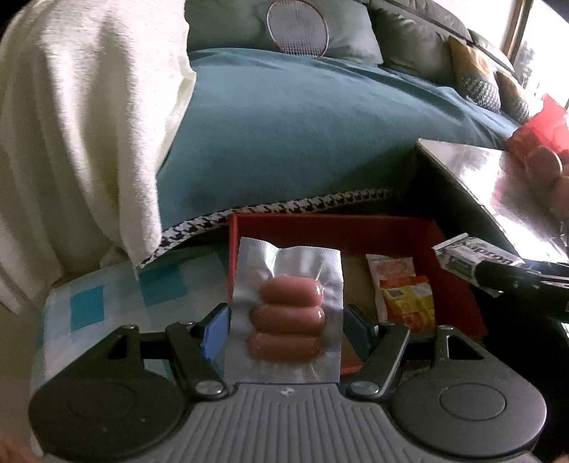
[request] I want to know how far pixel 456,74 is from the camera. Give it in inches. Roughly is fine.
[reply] 33
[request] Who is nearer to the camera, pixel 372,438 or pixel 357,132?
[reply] pixel 372,438
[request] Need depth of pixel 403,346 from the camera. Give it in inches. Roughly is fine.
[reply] 3
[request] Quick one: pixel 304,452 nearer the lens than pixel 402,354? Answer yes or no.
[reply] Yes.
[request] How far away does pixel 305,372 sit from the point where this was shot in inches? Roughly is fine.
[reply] 5
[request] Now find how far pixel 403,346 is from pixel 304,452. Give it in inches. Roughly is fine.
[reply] 2
